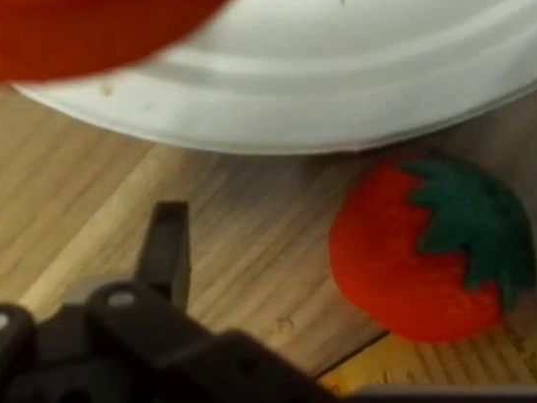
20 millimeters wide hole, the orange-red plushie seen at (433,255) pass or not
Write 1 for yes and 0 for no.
0

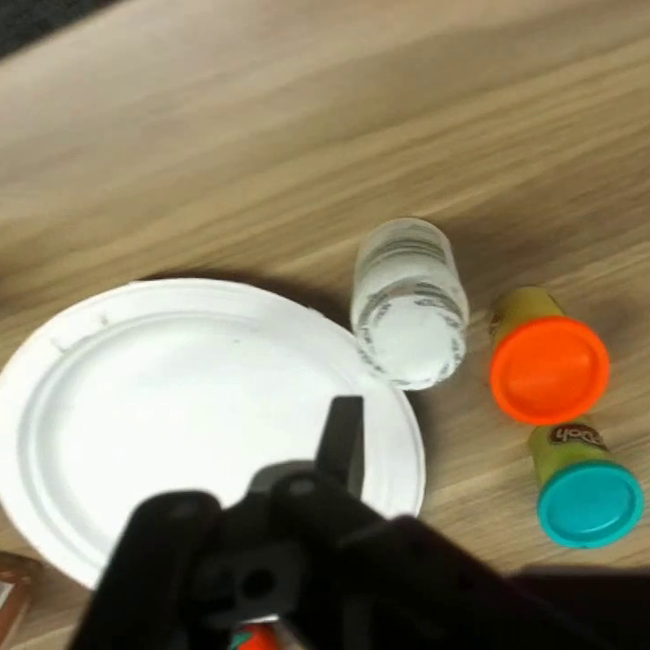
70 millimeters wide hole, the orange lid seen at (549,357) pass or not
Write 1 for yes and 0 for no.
1

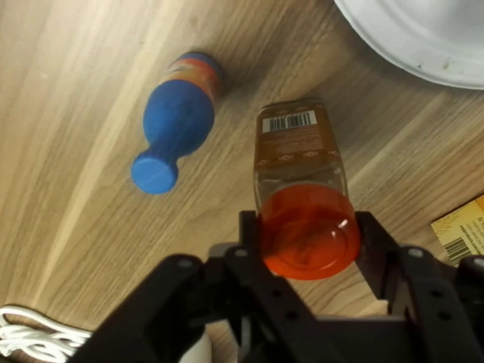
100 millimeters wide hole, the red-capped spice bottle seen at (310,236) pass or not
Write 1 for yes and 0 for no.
1

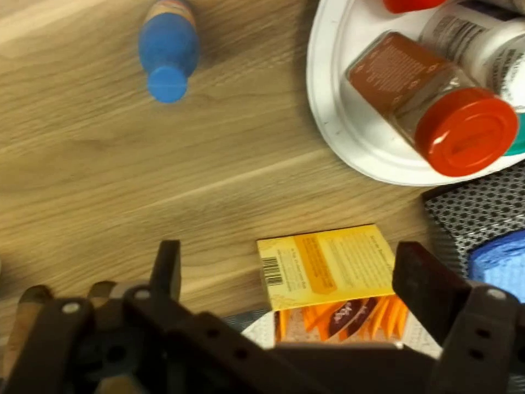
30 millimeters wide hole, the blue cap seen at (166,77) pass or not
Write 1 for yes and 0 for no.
1

